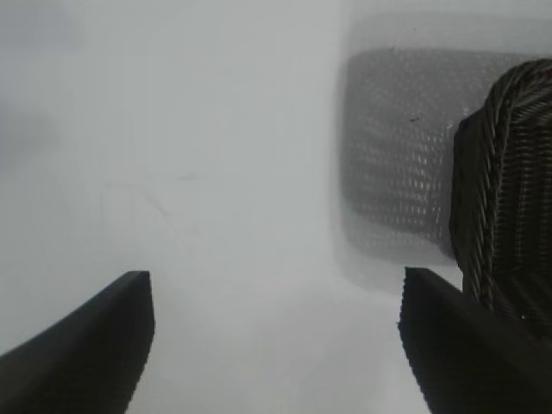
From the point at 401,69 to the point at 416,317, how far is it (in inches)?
12.19

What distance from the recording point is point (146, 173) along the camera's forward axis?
0.366 m

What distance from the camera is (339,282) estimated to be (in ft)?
1.260

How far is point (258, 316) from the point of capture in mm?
379

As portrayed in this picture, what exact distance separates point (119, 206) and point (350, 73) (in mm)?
222

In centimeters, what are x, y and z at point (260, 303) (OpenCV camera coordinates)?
(-1.8, 9.1, 37.9)

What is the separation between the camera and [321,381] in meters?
0.386

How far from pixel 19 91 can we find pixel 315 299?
29.3 cm

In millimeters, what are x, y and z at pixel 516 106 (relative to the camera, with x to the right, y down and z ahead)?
(182, -70, 348)

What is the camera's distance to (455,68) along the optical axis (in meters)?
0.386

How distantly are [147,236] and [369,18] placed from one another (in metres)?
0.260

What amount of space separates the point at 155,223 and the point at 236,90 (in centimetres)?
12.9

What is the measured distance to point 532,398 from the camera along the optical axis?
0.225 feet

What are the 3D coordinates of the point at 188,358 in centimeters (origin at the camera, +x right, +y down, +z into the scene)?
(-7.8, 13.6, 37.5)

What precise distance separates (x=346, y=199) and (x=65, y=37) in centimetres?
26.2

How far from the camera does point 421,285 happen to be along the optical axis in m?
0.110

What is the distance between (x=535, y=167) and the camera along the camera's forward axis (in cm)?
37.7

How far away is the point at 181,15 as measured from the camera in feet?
1.193
